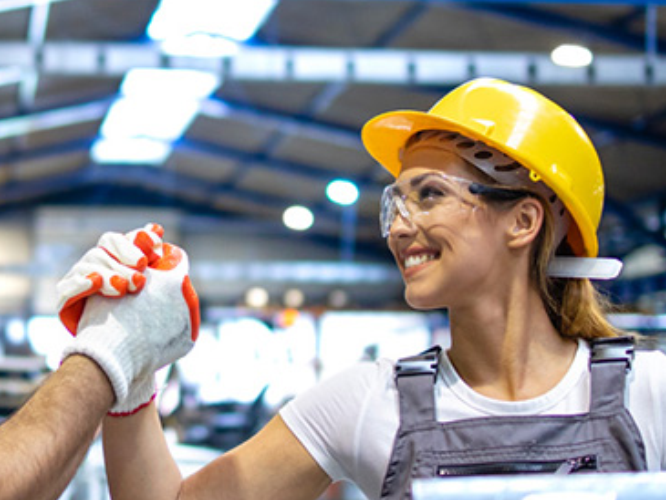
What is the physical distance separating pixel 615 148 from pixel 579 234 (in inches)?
673

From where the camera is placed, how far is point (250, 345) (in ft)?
79.4

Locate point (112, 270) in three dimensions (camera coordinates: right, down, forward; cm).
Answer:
(-38, 4, 209)

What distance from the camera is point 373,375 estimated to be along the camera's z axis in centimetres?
253

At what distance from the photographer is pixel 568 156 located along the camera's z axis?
2635mm

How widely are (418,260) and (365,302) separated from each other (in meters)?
27.3

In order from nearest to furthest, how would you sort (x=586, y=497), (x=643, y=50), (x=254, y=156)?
(x=586, y=497) < (x=643, y=50) < (x=254, y=156)

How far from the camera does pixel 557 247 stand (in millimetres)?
2762

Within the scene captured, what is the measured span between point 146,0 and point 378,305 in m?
15.2

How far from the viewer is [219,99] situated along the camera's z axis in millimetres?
19598

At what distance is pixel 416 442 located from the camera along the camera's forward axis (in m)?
2.32

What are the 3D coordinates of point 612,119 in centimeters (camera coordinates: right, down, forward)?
(380, -180, 1788)

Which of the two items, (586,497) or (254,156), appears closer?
(586,497)

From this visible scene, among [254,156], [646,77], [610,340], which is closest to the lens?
[610,340]

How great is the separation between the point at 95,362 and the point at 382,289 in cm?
2823

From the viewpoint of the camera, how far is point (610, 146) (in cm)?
1922

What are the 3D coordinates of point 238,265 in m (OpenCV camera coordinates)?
(-2.21, 0.36, 28.51)

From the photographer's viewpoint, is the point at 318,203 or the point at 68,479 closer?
the point at 68,479

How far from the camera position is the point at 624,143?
19060 millimetres

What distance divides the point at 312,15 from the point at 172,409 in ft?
18.0

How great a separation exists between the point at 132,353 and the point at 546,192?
3.46 feet

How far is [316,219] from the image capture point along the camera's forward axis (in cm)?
2877
